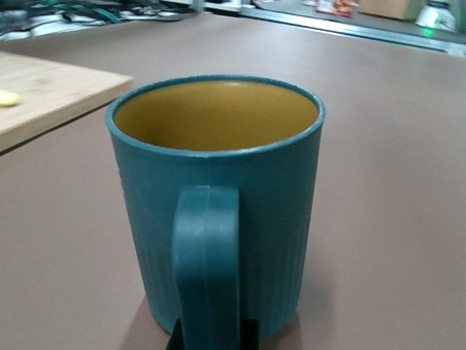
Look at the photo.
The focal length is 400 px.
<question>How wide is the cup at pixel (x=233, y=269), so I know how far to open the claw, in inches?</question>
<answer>around 2.7 in</answer>
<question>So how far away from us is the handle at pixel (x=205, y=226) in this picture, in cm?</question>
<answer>around 10.9 cm</answer>
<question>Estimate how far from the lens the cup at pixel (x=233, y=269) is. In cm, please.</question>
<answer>around 10.8 cm</answer>
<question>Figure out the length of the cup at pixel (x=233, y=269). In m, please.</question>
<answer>around 0.116 m</answer>
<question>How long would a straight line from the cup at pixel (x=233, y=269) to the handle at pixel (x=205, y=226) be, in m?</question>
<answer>around 0.014 m</answer>
